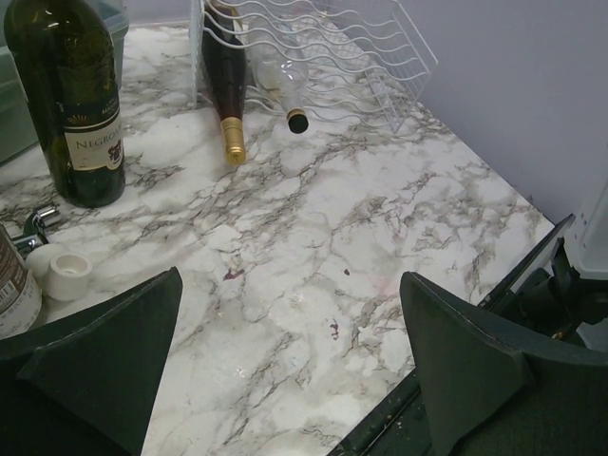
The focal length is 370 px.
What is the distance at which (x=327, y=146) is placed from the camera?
0.622m

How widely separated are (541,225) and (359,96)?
427 millimetres

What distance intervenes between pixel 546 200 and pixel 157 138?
2.414 feet

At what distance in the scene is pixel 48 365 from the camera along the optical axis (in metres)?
0.072

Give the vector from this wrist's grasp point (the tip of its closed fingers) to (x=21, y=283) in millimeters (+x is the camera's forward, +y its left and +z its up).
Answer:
(125, 207, -19)

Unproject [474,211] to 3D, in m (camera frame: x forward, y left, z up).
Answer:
(0.649, -0.293, 0.037)

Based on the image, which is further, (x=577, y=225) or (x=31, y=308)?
(x=577, y=225)

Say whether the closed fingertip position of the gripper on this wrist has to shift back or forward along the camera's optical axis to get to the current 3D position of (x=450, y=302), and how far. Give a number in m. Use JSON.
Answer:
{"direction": "back", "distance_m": 0.041}

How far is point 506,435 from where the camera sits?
7.4 cm

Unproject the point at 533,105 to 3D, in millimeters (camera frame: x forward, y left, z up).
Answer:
(698, -429, 240)

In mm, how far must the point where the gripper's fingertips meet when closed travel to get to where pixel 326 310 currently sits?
306

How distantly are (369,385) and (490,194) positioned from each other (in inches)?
18.28

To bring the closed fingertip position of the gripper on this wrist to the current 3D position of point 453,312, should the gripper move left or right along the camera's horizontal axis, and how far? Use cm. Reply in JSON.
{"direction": "right", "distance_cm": 4.6}

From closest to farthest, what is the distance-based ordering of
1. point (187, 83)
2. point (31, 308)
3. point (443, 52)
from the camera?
1. point (31, 308)
2. point (187, 83)
3. point (443, 52)

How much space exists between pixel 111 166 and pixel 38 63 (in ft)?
0.403

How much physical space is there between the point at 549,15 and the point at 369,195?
0.448m

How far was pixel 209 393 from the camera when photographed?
1.158 ft

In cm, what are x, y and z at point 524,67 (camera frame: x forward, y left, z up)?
(68.4, -40.5, 30.6)

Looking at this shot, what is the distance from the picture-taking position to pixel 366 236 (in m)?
0.533

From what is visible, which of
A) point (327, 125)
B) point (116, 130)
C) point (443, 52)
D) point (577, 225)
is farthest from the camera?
point (443, 52)

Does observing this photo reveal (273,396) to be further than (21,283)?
Yes

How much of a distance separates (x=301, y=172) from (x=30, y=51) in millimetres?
354

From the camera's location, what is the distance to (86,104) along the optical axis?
321mm

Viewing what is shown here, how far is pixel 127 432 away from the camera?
105 mm

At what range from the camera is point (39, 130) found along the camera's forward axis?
339 mm

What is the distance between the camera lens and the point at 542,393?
2.43 inches

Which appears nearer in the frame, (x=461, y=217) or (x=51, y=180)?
(x=51, y=180)
